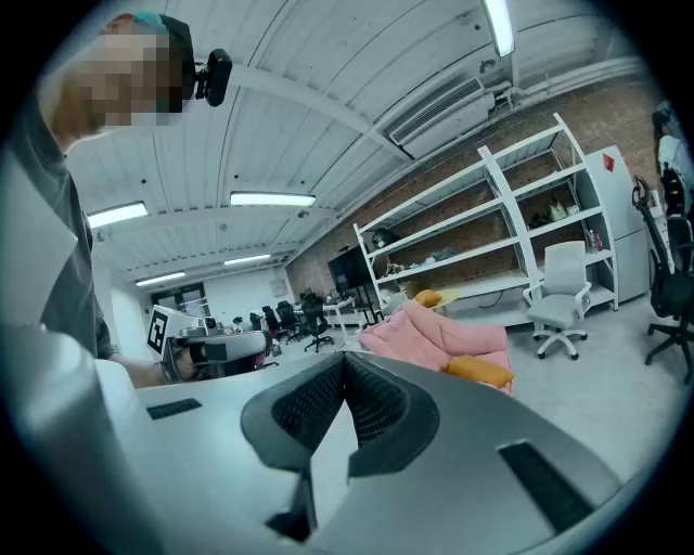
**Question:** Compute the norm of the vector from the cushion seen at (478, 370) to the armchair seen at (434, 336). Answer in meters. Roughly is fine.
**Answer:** 0.4

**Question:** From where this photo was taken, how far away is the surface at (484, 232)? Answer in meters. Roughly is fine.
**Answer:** 1.8

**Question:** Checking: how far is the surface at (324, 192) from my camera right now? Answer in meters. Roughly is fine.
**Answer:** 2.9

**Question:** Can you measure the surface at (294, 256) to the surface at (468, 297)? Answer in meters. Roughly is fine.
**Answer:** 4.9

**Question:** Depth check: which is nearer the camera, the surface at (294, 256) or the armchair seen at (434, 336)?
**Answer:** armchair seen at (434, 336)

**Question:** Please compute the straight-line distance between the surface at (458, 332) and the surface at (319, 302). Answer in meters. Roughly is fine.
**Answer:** 2.7

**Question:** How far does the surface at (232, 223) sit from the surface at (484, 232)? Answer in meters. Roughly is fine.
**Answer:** 4.3

